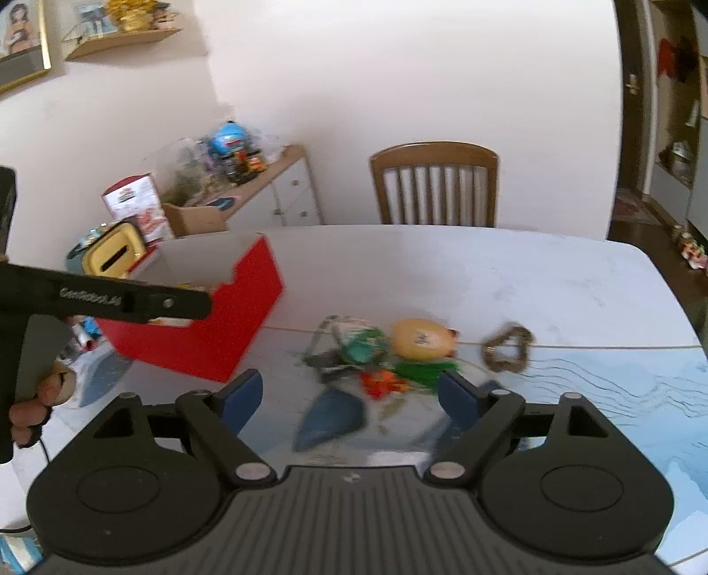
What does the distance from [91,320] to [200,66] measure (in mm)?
1097

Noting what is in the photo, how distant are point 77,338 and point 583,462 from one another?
80.6 cm

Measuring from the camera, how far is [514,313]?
411 mm

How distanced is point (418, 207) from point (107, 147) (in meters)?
1.093

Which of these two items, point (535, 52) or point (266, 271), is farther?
point (535, 52)

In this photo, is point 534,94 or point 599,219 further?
point 599,219

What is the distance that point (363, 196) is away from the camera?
1323mm

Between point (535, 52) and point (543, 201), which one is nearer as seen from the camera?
point (535, 52)

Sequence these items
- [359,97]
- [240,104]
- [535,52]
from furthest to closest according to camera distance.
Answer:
[240,104] → [359,97] → [535,52]

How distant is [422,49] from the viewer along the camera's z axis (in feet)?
2.892

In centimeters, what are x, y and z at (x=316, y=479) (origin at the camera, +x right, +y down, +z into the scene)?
(-0.6, 3.4, 5.4)

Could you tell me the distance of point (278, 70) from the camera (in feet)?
3.424

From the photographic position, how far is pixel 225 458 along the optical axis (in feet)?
0.194

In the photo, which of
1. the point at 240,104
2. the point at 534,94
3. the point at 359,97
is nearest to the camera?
the point at 534,94

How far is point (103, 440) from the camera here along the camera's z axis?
0.055 meters

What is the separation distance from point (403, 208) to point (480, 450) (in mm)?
1194

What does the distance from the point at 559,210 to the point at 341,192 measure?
908 millimetres

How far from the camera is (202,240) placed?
53.5cm

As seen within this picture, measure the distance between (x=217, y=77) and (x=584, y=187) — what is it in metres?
1.558

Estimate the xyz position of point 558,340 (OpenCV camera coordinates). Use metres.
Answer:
(0.263, 0.057, 0.358)

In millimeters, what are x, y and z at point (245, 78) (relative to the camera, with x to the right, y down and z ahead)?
(-426, -879, 1088)

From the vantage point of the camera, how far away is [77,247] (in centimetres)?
61.2

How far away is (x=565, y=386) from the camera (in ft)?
1.007
